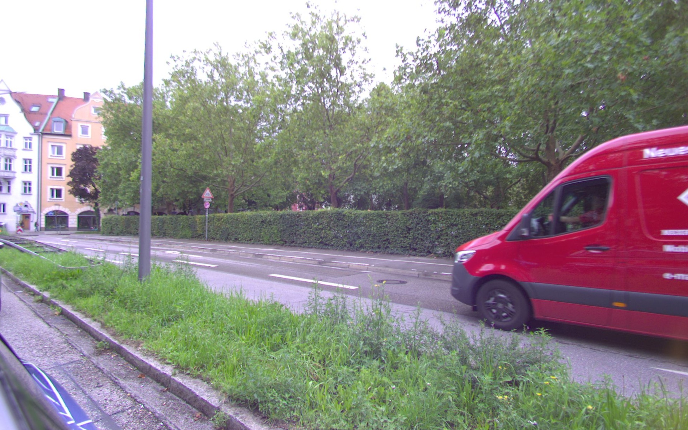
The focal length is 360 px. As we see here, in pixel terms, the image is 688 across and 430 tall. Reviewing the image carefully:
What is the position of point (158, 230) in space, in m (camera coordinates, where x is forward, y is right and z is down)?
(30.38, -15.27, 1.35)

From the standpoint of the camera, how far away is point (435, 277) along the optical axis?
1002 cm

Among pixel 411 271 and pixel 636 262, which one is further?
pixel 411 271

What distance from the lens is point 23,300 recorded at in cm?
669

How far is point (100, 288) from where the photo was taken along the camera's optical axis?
20.7 ft

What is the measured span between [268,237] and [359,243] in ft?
21.4

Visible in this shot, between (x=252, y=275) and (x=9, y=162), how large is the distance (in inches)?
2749

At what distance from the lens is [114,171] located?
36568mm

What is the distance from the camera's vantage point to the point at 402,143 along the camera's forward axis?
51.1ft

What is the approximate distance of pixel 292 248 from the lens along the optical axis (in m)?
18.6

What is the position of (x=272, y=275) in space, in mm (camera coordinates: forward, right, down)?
(10463, -1952, 1737)

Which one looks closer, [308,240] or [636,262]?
[636,262]

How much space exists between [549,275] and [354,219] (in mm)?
12256

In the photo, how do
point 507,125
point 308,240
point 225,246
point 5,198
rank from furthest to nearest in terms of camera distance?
point 5,198
point 225,246
point 308,240
point 507,125

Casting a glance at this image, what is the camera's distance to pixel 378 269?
11316 millimetres

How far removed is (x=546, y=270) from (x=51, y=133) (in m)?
76.2

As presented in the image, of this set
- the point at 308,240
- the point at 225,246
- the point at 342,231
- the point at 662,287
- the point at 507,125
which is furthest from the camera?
the point at 225,246

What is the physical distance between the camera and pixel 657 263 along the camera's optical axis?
3.84 metres

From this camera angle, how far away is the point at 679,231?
12.2ft

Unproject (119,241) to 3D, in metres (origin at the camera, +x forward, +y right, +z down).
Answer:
(28.73, -17.63, 2.14)

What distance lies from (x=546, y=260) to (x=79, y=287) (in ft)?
25.6

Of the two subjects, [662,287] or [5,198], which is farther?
[5,198]

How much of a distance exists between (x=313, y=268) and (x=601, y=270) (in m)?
8.92
